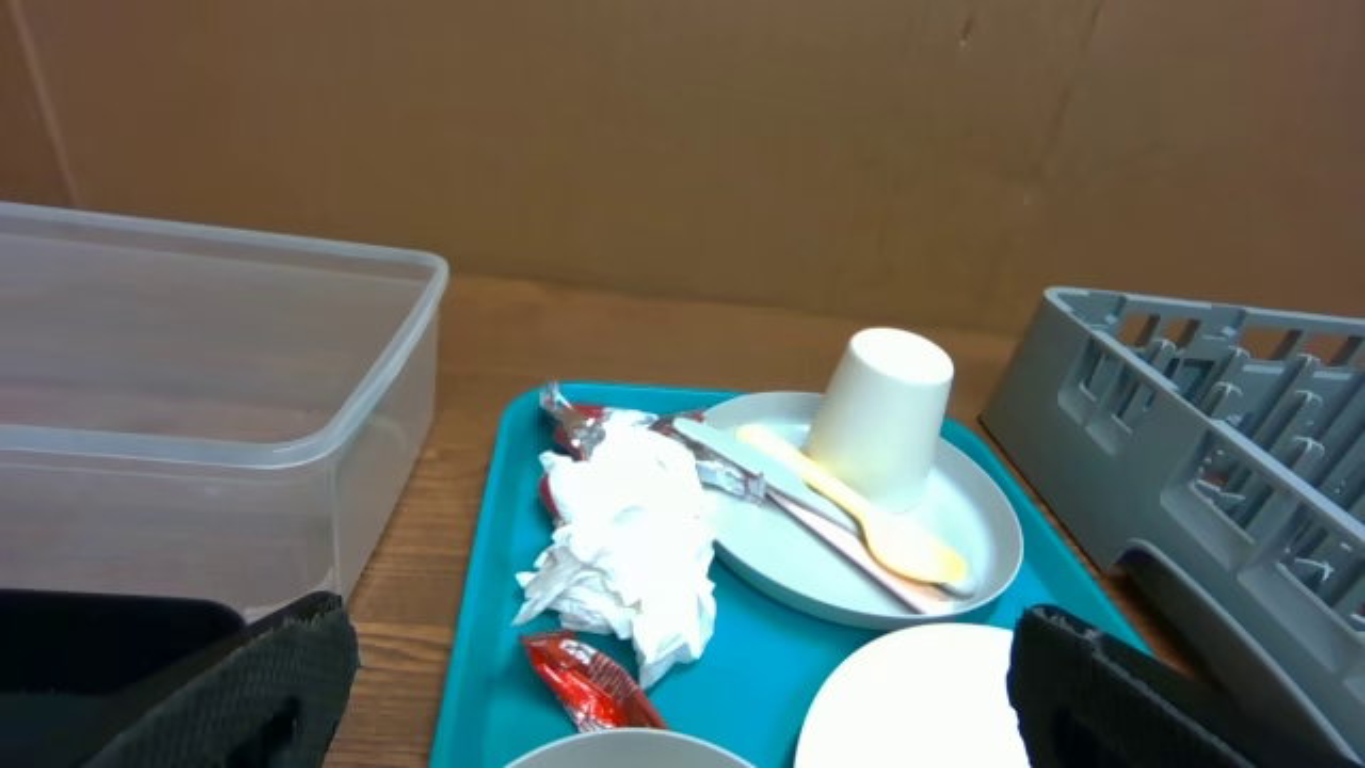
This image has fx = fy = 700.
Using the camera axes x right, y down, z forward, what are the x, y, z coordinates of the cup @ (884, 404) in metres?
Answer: [0.105, 0.009, 0.364]
